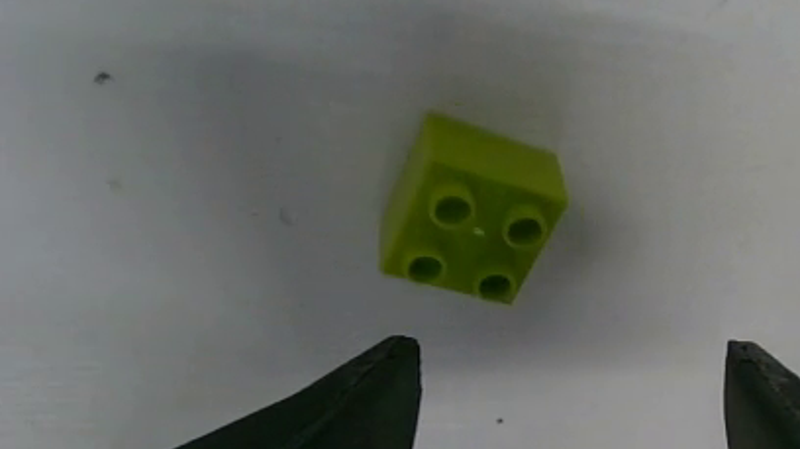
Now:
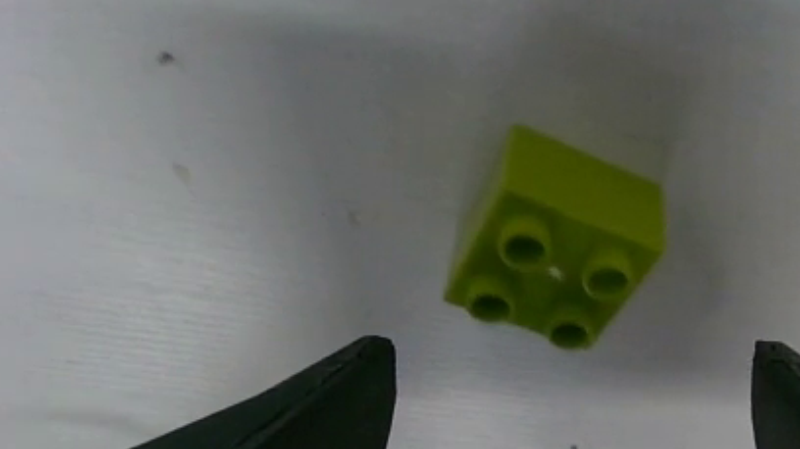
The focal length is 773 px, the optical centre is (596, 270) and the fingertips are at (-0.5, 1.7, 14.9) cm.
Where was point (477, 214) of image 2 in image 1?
[403, 191]
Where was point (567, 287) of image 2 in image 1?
[489, 244]
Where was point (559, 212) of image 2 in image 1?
[478, 176]
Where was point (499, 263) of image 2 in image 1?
[431, 226]
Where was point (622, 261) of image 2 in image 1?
[535, 212]
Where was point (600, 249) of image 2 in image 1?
[515, 205]
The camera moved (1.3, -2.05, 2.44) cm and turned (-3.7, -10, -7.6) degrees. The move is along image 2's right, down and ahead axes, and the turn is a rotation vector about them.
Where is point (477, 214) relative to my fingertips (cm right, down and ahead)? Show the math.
In image 1: (403, 191)
Lens distortion: small
Without the rotation = (403, 191) rotated by (3.7, 10, 7.6) degrees = (555, 127)
Disparity in y = 127 - 214 = -87 px
Pixels from centre = 127 - 270 = -143 px
Depth = (focal length × move down - pixels from centre × move ahead) / disparity = (773 × (-2.05) - (-143) × 2.44) / (-87) = (-1584.65 - (-348.92)) / (-87) = -1235.73 / (-87) = 14.2 cm
Right of the camera = (x - centre x) × depth / focal length = (477 - 596) × 14.2 / 773 = -2.2 cm
Down from the camera = (y - centre y) × depth / focal length = (214 - 270) × 14.2 / 773 = -1.0 cm
Offset = (right, down, depth) - fingertips = (-2.2, -1.0, 14.2) - (-0.5, 1.7, 14.9) = (-1.7, -2.7, -0.7) cm
If I closed now, would that point be between the fingertips? no
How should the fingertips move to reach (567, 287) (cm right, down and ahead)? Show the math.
In image 1: (489, 244)
Lens distortion: small
Without the rotation = (489, 244) rotated by (3.7, 10, 7.6) degrees = (632, 189)
Disparity in y = 189 - 287 = -98 px
Pixels from centre = 189 - 270 = -81 px
Depth = (focal length × move down - pixels from centre × move ahead) / disparity = (773 × (-2.05) - (-81) × 2.44) / (-98) = (-1584.65 - (-197.64)) / (-98) = -1387.01 / (-98) = 14.2 cm
Right of the camera = (x - centre x) × depth / focal length = (567 - 596) × 14.2 / 773 = -0.5 cm
Down from the camera = (y - centre y) × depth / focal length = (287 - 270) × 14.2 / 773 = 0.3 cm
Offset = (right, down, depth) - fingertips = (-0.5, 0.3, 14.2) - (-0.5, 1.7, 14.9) = (0.0, -1.4, -0.7) cm
If I closed now, would that point be between the fingertips? maybe
